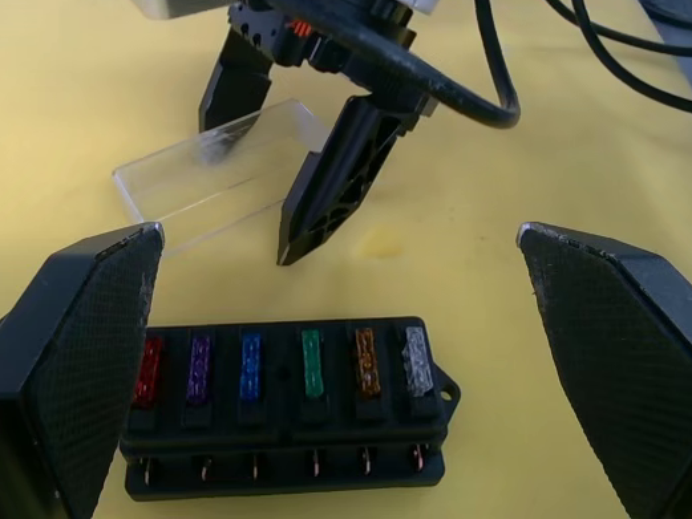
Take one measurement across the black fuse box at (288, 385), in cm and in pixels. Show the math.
Real span ≈ 4.9 cm
Opposite edges: (285, 321), (293, 489)
Span in pixels = √((293 - 285)² + (489 - 321)²) = 168 px
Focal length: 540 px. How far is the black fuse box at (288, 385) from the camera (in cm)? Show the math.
Depth = focal length · real span / span in pixels = 540 · 4.9 / 168 = 15.8 cm
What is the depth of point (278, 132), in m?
0.268
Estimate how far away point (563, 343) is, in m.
0.088
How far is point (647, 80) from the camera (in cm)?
29.5
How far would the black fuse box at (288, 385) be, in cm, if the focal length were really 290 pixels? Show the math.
Depth = focal length · real span / span in pixels = 290 · 4.9 / 168 = 8.5 cm
